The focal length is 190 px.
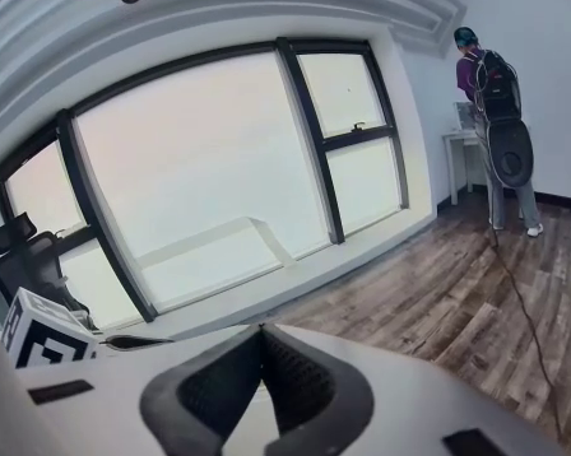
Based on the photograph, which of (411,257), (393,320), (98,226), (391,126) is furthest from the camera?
(391,126)

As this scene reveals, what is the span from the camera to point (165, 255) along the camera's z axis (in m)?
1.233

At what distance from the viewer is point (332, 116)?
4.765 feet

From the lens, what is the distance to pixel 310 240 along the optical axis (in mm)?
1628

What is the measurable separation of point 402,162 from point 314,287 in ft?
4.892

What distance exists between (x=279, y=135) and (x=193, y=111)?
648 millimetres

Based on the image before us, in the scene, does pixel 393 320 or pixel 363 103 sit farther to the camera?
pixel 363 103

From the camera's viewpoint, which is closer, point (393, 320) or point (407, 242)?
point (393, 320)

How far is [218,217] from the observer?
1323 mm

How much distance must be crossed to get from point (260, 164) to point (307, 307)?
1.029m

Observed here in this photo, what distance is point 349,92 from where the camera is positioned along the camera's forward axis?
1461 mm

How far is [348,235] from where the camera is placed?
5.603 ft

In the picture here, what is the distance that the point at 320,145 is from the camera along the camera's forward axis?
1391mm

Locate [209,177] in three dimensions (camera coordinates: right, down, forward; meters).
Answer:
(-0.523, -0.355, 1.247)

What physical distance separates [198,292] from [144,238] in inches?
22.86

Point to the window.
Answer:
(221, 152)

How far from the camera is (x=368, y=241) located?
1.531m

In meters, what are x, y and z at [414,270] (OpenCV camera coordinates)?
(0.859, 0.277, 1.154)
